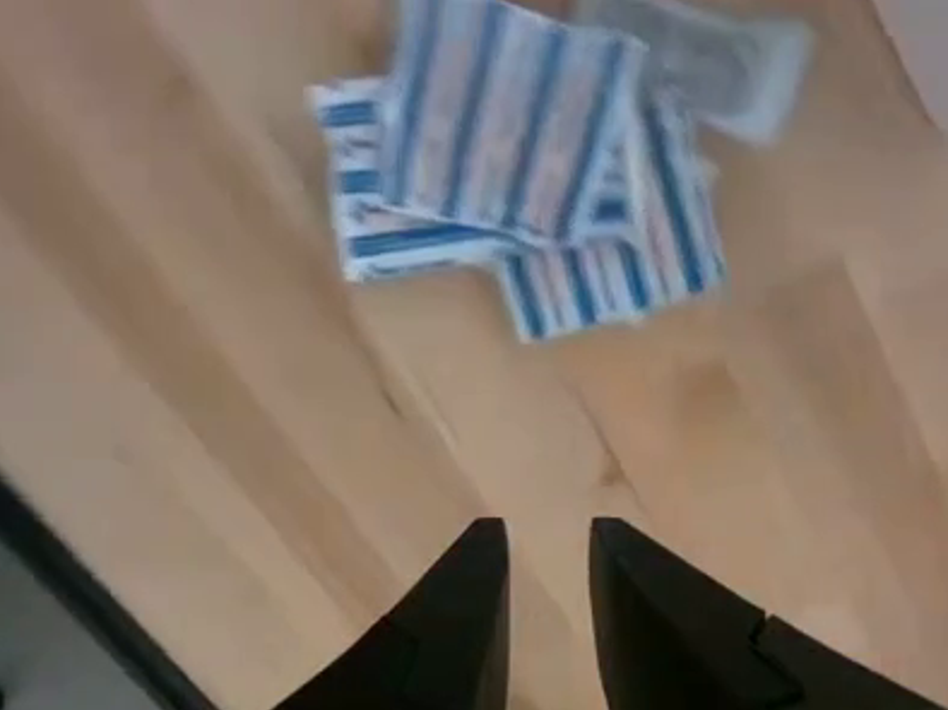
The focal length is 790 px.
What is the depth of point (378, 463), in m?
0.262
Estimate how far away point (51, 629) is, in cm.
29.4
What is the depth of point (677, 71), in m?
0.207
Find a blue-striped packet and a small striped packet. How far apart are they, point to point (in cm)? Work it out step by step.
Blue-striped packet: pixel (508, 95), depth ≈ 20.7 cm
Small striped packet: pixel (390, 246), depth ≈ 22.4 cm
Gap across the image ≈ 4.9 cm
Depth gap = 22.4 - 20.7 = 1.7 cm
Distance = √(gap across the image² + depth gap²) = √(4.9² + 1.7²) = 5.2 cm
